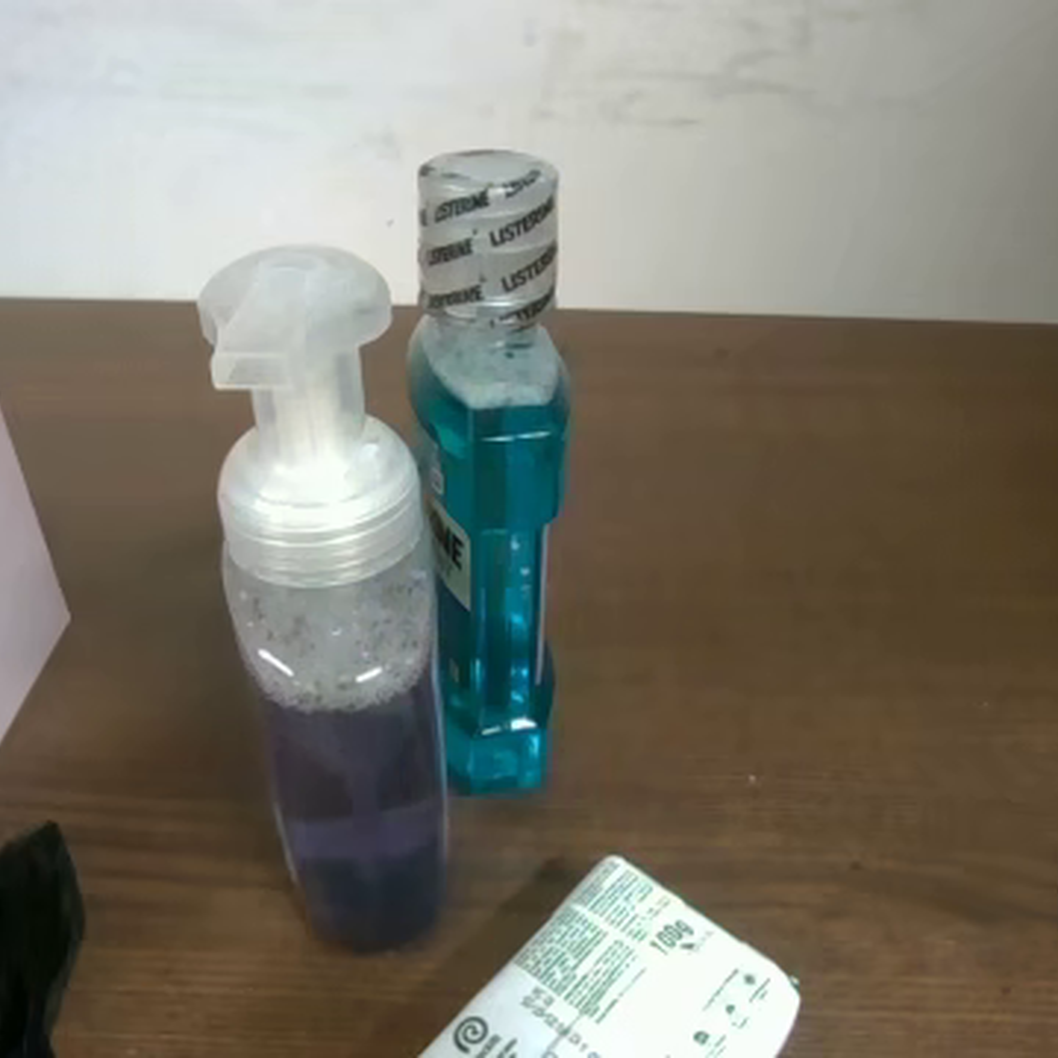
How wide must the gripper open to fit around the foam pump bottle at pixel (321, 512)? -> 4 centimeters
